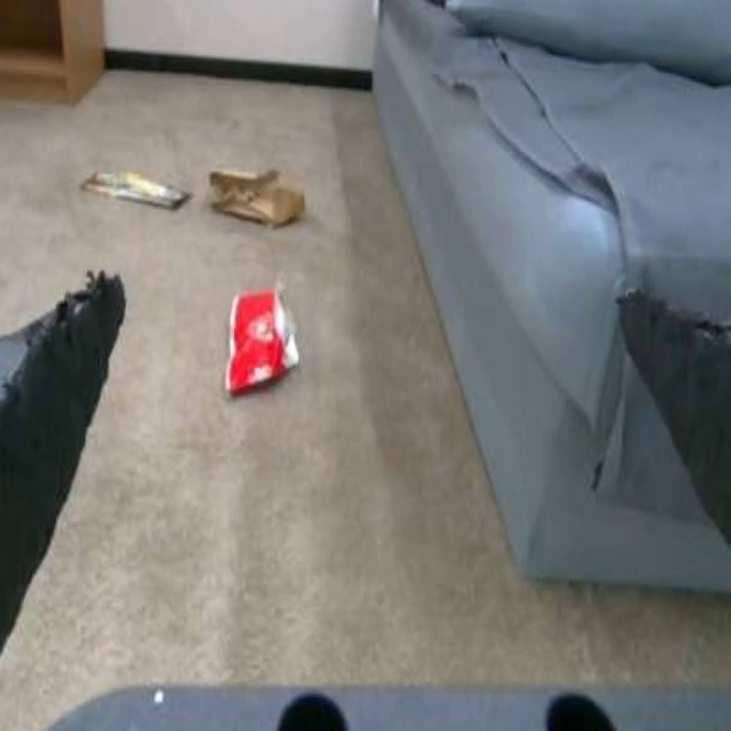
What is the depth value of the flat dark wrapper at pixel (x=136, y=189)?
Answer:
118.3 centimeters.
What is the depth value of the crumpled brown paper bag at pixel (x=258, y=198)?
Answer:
112.8 centimeters.
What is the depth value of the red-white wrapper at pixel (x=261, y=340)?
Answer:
80.7 centimeters.
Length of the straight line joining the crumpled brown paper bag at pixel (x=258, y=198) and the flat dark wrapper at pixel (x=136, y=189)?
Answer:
25.3 centimeters.
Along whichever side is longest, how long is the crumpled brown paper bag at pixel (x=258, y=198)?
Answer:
17.6 centimeters.
